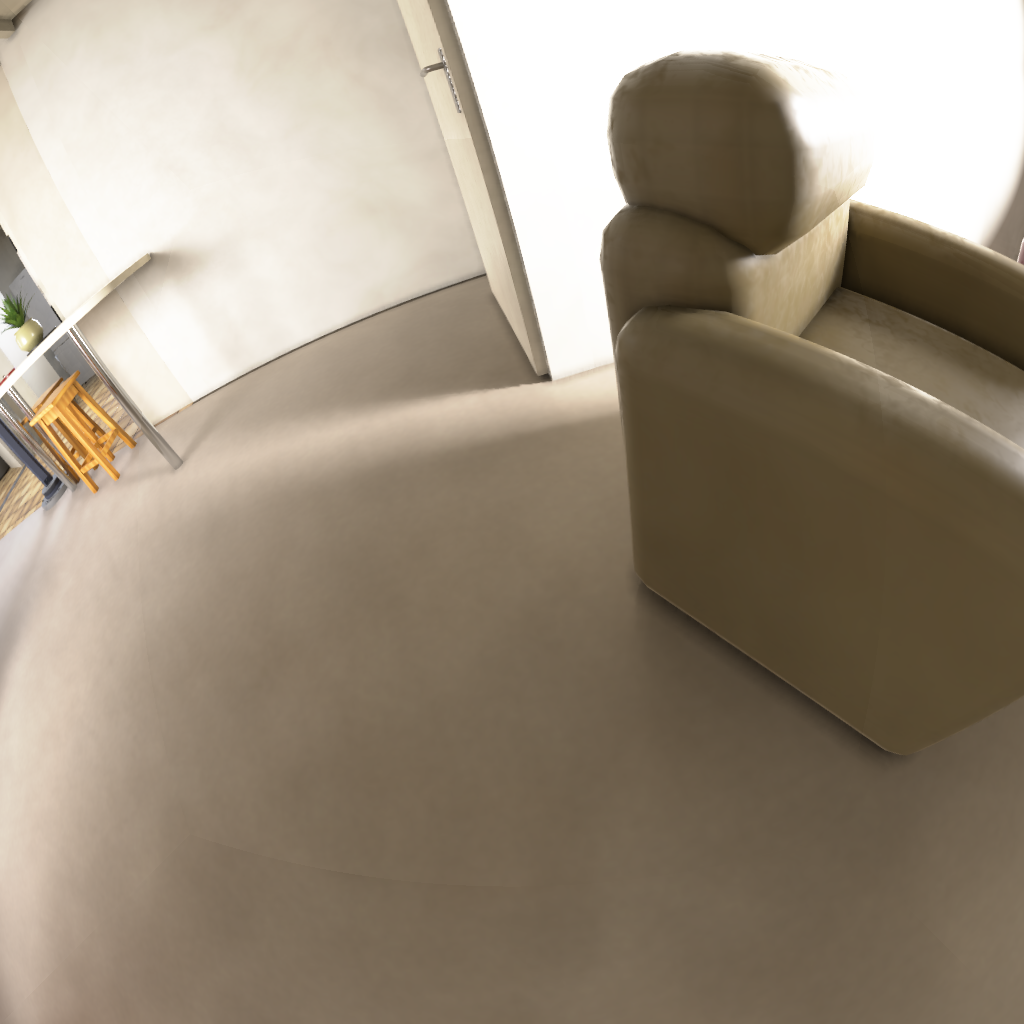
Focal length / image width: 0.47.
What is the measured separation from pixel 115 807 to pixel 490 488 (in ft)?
5.07

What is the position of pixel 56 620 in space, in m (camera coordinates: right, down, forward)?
(-2.173, 0.518, 1.492)

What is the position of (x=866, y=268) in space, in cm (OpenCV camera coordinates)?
(79.7, -54.7, 76.4)

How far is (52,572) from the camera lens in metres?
1.76

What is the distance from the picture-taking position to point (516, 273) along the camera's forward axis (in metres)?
1.28

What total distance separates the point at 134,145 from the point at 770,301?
2.67 m

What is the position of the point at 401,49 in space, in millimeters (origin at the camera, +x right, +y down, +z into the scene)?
(-486, -2035, 1352)

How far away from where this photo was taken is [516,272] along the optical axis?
1278mm

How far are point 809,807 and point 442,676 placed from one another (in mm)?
800

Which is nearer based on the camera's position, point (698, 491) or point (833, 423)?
point (833, 423)

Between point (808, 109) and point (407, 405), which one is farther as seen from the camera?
point (407, 405)

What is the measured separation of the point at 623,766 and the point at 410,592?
2.127 feet

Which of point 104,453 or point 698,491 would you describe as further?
point 104,453

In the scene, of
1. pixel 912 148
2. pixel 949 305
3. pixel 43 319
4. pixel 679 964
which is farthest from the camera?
pixel 43 319

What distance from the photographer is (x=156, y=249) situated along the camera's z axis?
168.2 centimetres

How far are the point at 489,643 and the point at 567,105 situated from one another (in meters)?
1.34

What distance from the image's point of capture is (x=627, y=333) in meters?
0.56

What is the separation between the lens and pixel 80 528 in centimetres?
192.4

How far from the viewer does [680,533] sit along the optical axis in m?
0.72

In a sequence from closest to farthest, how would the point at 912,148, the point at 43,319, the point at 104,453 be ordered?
the point at 912,148 → the point at 104,453 → the point at 43,319

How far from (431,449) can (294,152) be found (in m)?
1.64

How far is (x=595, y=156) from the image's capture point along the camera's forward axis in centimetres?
101.5

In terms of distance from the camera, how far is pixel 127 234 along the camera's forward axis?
61.29 inches
